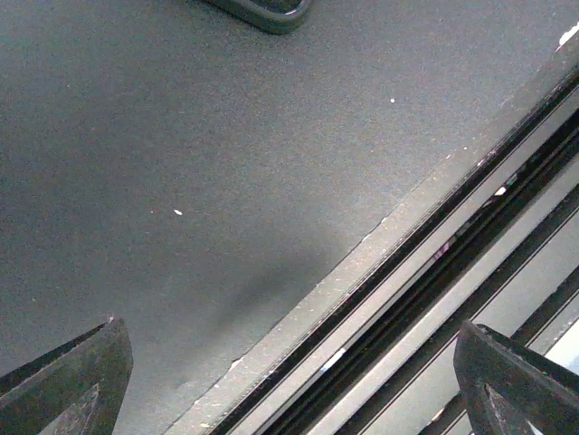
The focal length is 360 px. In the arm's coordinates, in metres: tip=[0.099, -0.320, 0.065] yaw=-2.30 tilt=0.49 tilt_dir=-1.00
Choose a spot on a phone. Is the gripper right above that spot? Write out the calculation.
Phone: at (278, 17)
Where the gripper would land: (273, 299)
Offset right in the picture ≈ 0.000 m
Offset up in the picture ≈ 0.121 m
Picture right, in the arm's axes = (cos(yaw), sin(yaw)) = (cos(-2.30), sin(-2.30)) = (-0.666, -0.746)
Picture up, in the arm's axes = (-sin(yaw), cos(yaw)) = (0.746, -0.666)
Move = offset right × picture right + offset up × picture up = 0.000 × (-0.666, -0.746) + 0.121 × (0.746, -0.666) = (0.090, -0.081) m
Goal = tip + move = (0.099, -0.320) + (0.090, -0.081) = (0.189, -0.401) m
Distance to move = √(0.090² + (-0.081)²) = 0.121 m
Lined up (within 0.02 m)? 0.121 ≥ 0.02, so no
